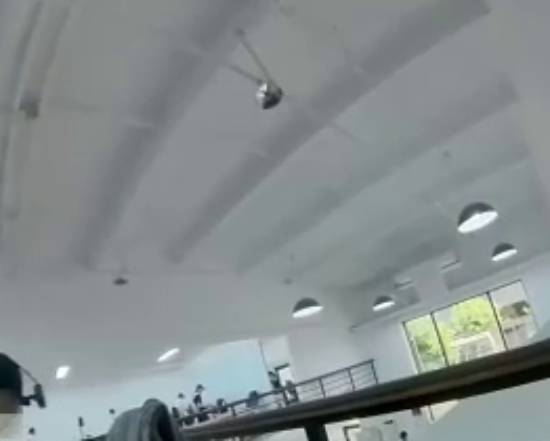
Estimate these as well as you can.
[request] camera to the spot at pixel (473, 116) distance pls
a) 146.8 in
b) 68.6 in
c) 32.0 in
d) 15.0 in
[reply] a
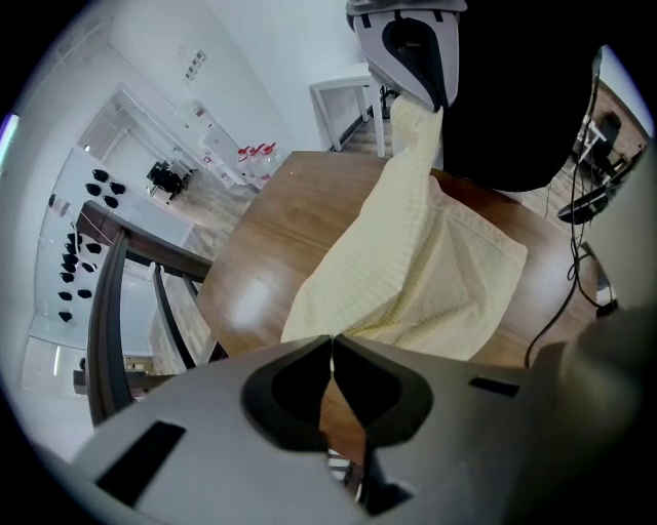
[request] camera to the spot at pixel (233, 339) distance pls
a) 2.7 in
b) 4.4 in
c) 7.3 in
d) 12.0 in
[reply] d
